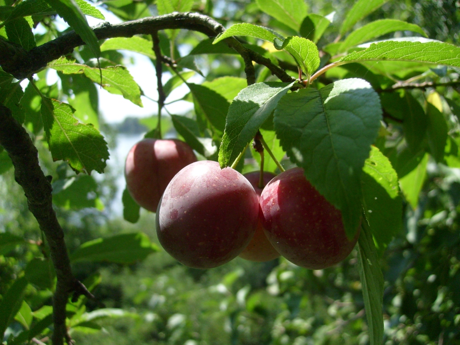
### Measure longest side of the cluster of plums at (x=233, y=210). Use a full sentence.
The object referred to as the cluster of plums at (x=233, y=210) is roughly 3.7 in long.

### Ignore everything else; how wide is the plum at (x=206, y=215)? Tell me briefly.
The breadth of the plum at (x=206, y=215) is about 1.5 in.

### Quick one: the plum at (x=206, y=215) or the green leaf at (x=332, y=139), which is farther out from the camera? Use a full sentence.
In terms of distance to the camera, between the green leaf at (x=332, y=139) and the plum at (x=206, y=215) the larger belongs to the plum.

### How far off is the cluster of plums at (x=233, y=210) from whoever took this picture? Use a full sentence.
The distance between the lens and the cluster of plums at (x=233, y=210) is 7.5 in.

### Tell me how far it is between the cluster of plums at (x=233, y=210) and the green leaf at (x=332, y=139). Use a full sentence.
The vector from the cluster of plums at (x=233, y=210) to the green leaf at (x=332, y=139) has a length of 2.1 in.

